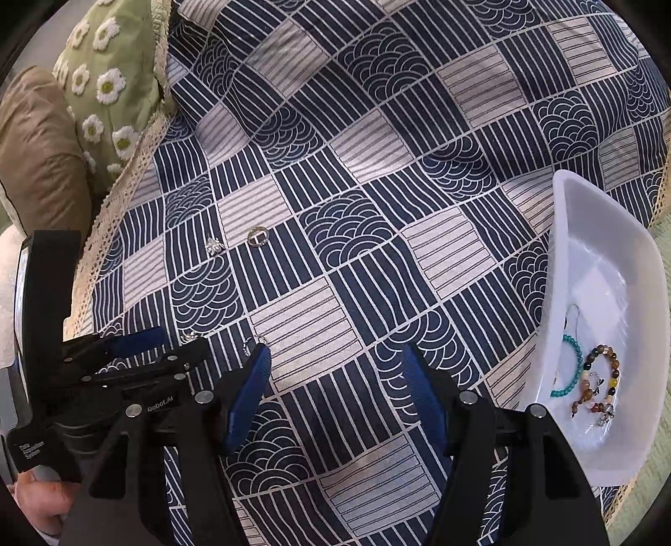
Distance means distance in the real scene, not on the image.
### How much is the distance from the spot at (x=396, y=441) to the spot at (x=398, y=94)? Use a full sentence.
The spot at (x=398, y=94) lies at a distance from the spot at (x=396, y=441) of about 0.310 metres.

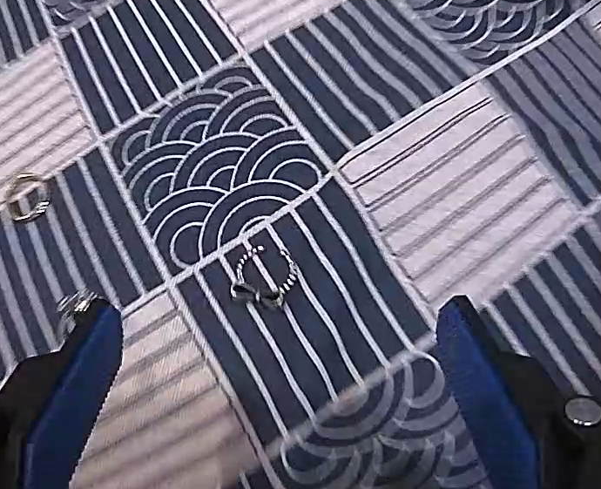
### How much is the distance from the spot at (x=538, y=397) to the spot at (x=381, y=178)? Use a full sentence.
The spot at (x=381, y=178) lies at a distance from the spot at (x=538, y=397) of about 0.131 metres.

